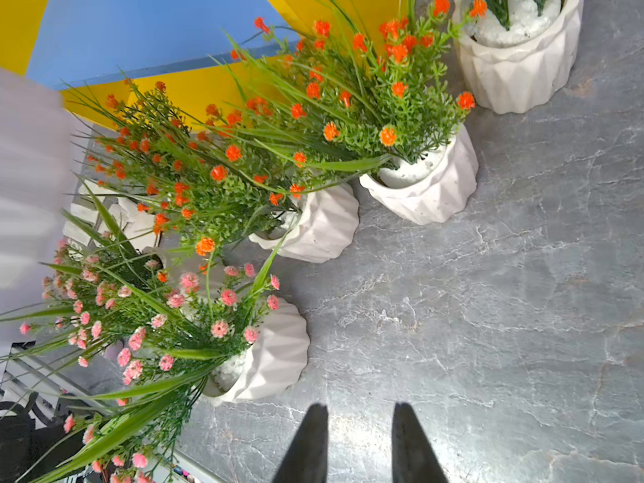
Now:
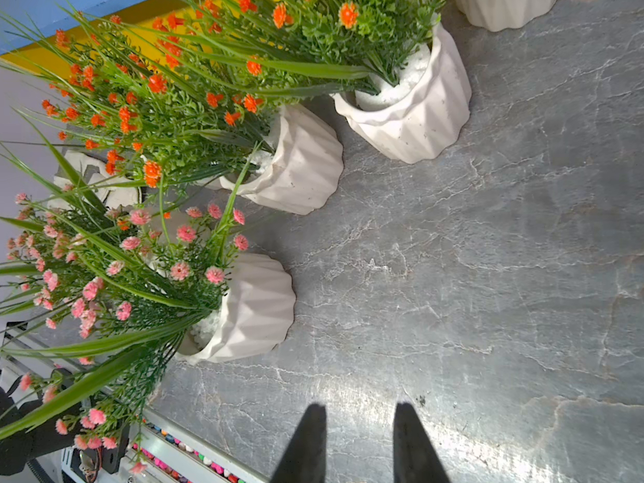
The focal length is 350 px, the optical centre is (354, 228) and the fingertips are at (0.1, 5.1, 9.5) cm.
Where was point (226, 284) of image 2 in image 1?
[256, 339]
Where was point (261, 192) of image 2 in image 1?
[286, 247]
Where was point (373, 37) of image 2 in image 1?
[403, 142]
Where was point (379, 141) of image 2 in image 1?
[397, 209]
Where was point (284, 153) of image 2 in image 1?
[310, 215]
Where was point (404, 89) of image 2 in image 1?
[421, 167]
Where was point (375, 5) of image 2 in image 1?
[405, 117]
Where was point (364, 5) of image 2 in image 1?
[398, 121]
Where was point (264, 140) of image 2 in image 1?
[292, 201]
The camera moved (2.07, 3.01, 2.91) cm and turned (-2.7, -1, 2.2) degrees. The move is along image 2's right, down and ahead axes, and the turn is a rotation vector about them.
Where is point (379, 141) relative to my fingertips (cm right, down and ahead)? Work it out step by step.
Same point in image 1: (397, 209)
Lens distortion: small, but non-square pixels can throw off triangulation
Estimated depth ≈ 25.4 cm
Right of the camera ≈ 1.8 cm
Down from the camera ≈ -5.8 cm
From the fingertips = (right, down, depth) - fingertips = (1.8, -5.8, 25.4) - (0.1, 5.1, 9.5) = (1.7, -10.9, 15.9) cm
Is that point where the fingertips would close? no
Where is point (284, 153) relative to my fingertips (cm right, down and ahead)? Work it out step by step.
Same point in image 1: (310, 215)
Lens distortion: small, but non-square pixels can throw off triangulation
Estimated depth ≈ 26.3 cm
Right of the camera ≈ -5.3 cm
Down from the camera ≈ -5.3 cm
From the fingertips = (right, down, depth) - fingertips = (-5.3, -5.3, 26.3) - (0.1, 5.1, 9.5) = (-5.4, -10.4, 16.8) cm
Is that point where the fingertips would close? no
